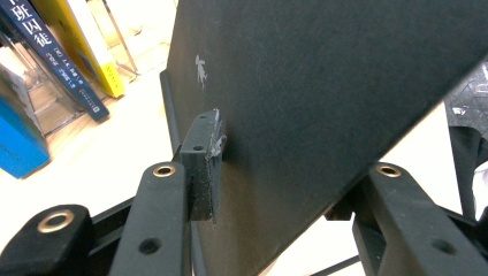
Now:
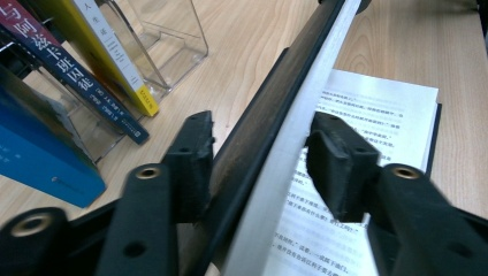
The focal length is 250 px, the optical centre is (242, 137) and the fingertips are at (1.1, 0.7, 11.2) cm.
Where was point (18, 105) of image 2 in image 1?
out of view
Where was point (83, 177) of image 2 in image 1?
[29, 147]
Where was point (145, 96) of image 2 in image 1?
[111, 73]
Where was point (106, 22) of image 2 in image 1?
out of view
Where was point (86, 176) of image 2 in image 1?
[33, 147]
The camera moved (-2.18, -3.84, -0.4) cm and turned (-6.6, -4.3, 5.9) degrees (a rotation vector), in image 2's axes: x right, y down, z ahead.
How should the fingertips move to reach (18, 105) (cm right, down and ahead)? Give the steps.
Match in image 1: out of view, so can't triangulate
Estimated depth ≈ 21.6 cm
Right of the camera ≈ -19.6 cm
Down from the camera ≈ -2.8 cm
From the fingertips = (right, down, depth) − fingertips = (-19.6, -2.8, 21.6) − (1.1, 0.7, 11.2) = (-20.7, -3.5, 10.4) cm
Between the fingers? no
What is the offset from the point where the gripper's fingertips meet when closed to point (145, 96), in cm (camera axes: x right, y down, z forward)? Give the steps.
Match in image 1: (111, 73)
Lens distortion: small
Without the rotation = (111, 73) rotated by (6.6, 4.3, -5.9) degrees = (123, 57)
Shift in y = 57 − 96 = -39 px
Pixels from centre = 57 − 137 = -80 px
Depth = (focal length × move down − pixels from centre × move ahead) ÷ shift = (250 × (-3.84) − (-80) × (-0.4)) ÷ (-39) = (-960 − 32) ÷ (-39) = -992 ÷ (-39) = 25.4 cm
Right of the camera = (x − centre x) × depth ÷ focal length = (145 − 242) × 25.4 ÷ 250 = -9.9 cm
Down from the camera = (y − centre y) × depth ÷ focal length = (96 − 137) × 25.4 ÷ 250 = -4.2 cm
From the fingertips = (right, down, depth) − fingertips = (-9.9, -4.2, 25.4) − (1.1, 0.7, 11.2) = (-11.0, -4.9, 14.2) cm
Between the fingers? no
